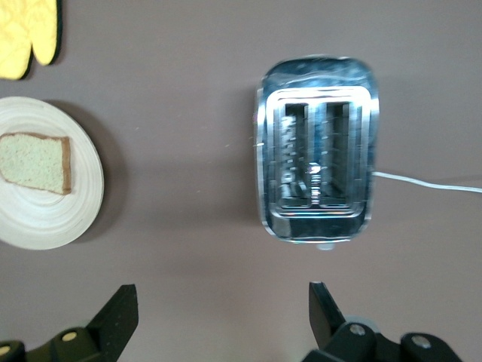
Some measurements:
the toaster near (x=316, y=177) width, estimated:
6.1 in.
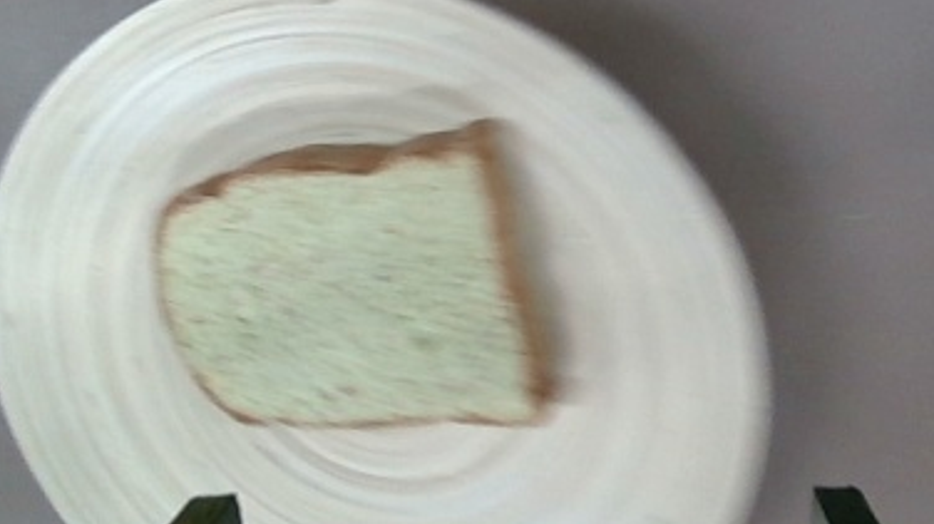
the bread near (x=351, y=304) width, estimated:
5.5 in.
